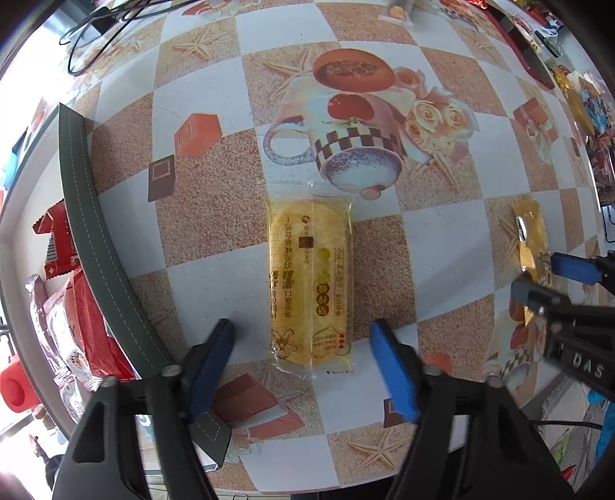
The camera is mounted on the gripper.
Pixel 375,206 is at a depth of 5 in.
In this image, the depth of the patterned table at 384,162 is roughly 4 in.
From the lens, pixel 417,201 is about 5 in away.
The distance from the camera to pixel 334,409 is 5 in.
